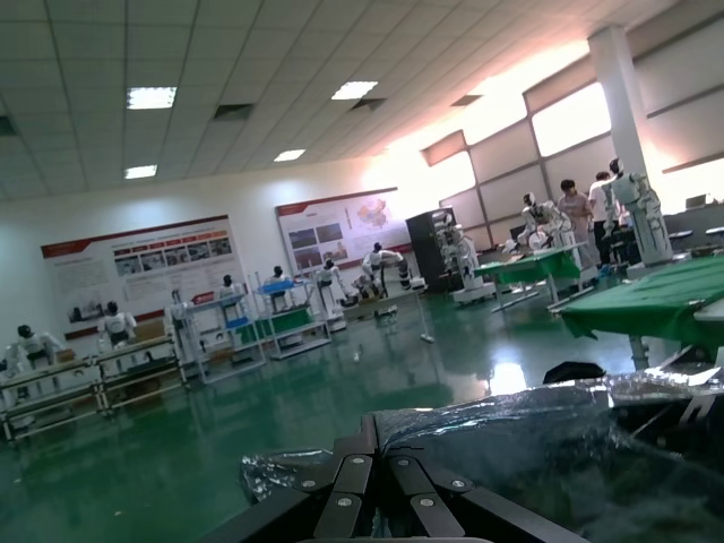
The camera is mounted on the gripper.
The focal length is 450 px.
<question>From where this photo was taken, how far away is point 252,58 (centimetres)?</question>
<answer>457.6 cm</answer>
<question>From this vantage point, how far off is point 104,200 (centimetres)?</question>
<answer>690.1 cm</answer>
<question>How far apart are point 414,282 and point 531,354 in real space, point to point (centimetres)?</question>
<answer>169.5 cm</answer>
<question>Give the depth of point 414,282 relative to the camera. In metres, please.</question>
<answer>5.160 m</answer>
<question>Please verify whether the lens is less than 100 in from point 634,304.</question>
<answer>Yes</answer>
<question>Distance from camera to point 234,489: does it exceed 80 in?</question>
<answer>Yes</answer>
